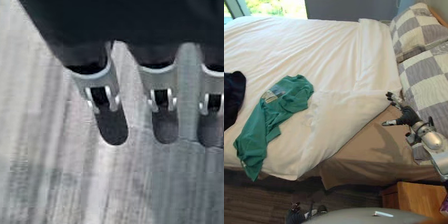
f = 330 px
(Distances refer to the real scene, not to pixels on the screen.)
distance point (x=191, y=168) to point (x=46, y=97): 269mm
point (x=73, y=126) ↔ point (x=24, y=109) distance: 78mm
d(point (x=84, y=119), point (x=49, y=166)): 96mm
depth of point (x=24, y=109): 575mm
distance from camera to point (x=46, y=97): 584mm
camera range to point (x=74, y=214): 533mm
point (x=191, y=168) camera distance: 573mm
